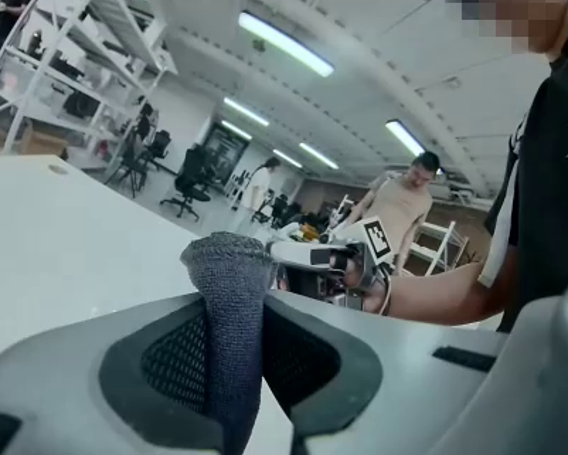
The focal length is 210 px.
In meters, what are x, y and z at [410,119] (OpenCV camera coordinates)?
(2.016, -1.537, 2.963)

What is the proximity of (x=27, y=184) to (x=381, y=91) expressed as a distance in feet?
11.896

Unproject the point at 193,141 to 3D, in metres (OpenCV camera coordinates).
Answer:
(-2.411, -2.333, 5.139)

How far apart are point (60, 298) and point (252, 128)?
5.739 metres

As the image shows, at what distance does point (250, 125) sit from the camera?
5.178 meters

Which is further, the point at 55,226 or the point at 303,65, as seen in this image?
the point at 303,65

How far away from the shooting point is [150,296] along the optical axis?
1.063 feet

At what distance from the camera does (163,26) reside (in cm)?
227.6

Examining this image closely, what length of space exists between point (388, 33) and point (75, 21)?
9.480 ft

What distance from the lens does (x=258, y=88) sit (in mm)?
4102

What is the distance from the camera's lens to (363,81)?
2658 millimetres

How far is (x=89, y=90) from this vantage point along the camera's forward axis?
126.9 cm

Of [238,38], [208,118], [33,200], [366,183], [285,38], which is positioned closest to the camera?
[33,200]

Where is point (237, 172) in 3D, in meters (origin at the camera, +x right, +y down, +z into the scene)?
(-1.241, -1.496, 5.617)

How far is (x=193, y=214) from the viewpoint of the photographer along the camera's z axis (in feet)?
12.934

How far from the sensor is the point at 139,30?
4.577 ft

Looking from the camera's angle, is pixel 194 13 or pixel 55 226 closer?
pixel 55 226

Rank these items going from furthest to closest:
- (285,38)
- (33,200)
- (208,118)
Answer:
(208,118) > (285,38) > (33,200)

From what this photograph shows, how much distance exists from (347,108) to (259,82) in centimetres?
176.8

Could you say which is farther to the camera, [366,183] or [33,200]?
[366,183]

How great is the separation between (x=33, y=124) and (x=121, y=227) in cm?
212.8

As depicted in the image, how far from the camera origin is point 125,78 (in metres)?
1.775

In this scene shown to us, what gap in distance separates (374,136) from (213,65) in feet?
12.504
